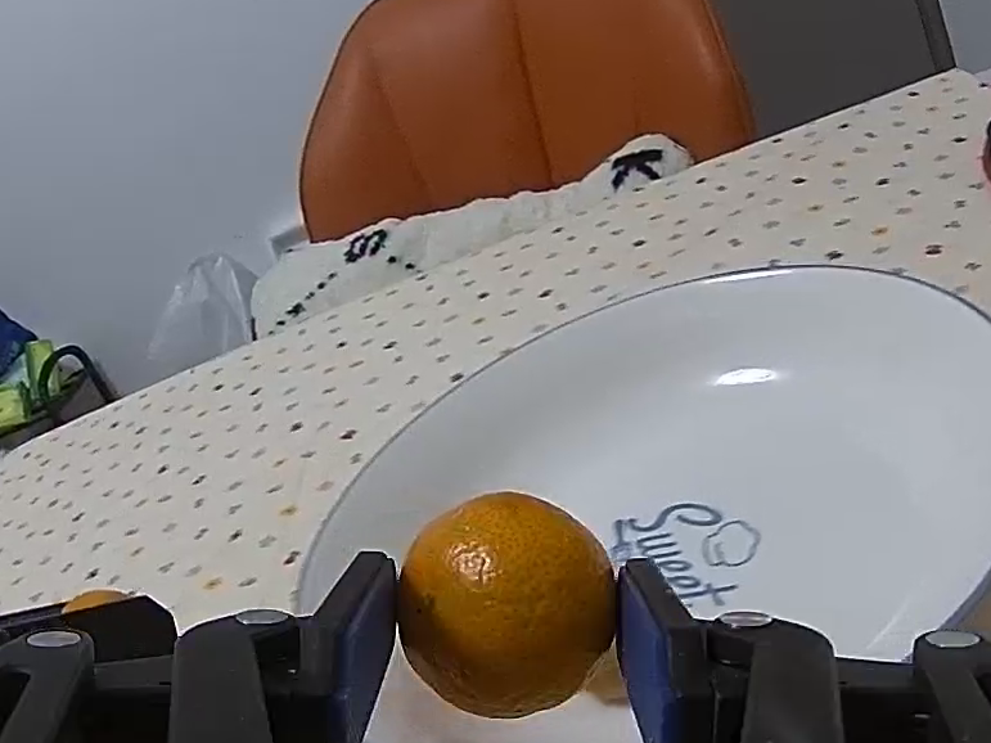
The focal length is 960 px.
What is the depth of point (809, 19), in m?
1.666
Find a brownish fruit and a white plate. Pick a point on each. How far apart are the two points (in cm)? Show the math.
Brownish fruit: at (508, 613), depth ≈ 12.6 cm
White plate: at (821, 446), depth ≈ 27.3 cm
Offset across the image ≈ 9.2 cm
Depth offset = 27.3 - 12.6 = 14.7 cm
Total distance = √(offset across the image² + depth offset²) = √(9.2² + 14.7²) = 17.3 cm
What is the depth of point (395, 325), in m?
0.533
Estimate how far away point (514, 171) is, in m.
0.908
